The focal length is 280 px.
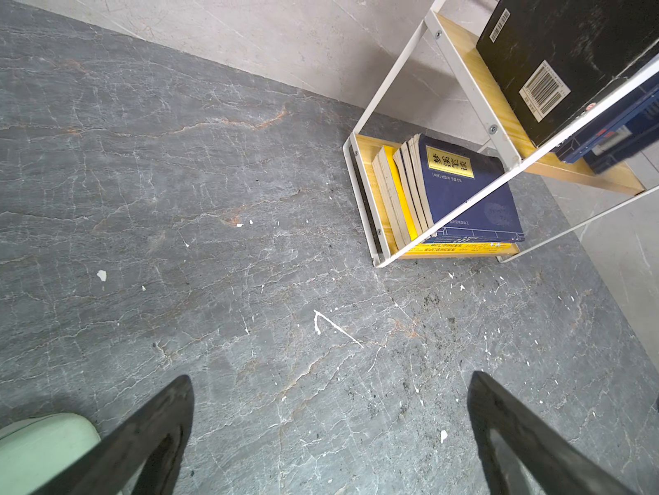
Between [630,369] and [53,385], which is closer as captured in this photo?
[53,385]

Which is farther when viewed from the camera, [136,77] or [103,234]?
[136,77]

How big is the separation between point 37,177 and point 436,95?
632 millimetres

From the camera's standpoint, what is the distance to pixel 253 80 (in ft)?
1.430

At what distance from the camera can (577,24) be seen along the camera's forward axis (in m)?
0.204

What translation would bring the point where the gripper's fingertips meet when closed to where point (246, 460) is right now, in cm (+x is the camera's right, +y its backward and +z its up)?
(-6.8, -14.0, -11.7)

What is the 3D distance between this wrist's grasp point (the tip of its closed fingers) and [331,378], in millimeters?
212

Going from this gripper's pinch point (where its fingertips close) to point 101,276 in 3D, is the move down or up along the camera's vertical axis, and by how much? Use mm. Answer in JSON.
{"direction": "up", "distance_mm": 24}

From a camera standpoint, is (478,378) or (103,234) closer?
(478,378)

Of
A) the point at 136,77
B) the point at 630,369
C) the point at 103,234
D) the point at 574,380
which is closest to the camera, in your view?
the point at 103,234

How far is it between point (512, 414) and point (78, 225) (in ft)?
1.106

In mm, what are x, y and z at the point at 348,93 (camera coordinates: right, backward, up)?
(36, -512, 275)

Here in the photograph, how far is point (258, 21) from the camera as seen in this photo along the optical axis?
40.1cm

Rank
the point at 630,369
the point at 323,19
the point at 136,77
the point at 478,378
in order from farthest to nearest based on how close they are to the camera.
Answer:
the point at 630,369, the point at 323,19, the point at 136,77, the point at 478,378

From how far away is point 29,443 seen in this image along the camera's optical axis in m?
0.170

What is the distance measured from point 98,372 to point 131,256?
9.2 cm

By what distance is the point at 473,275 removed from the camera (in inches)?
18.04

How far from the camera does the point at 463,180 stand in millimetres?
381

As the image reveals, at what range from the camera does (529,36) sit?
239 mm

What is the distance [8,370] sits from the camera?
0.663ft

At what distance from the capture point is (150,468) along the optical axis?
8.3cm

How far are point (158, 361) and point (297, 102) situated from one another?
1.299 ft

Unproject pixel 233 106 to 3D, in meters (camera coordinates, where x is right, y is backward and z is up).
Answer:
(-0.139, -0.394, 0.192)

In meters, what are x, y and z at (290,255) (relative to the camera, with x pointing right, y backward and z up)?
(-0.047, -0.332, -0.008)

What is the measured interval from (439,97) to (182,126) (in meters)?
0.500

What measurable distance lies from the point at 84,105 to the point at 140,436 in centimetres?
37.4

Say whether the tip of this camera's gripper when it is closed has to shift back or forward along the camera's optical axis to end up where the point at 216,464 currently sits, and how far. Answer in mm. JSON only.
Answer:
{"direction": "forward", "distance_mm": 132}
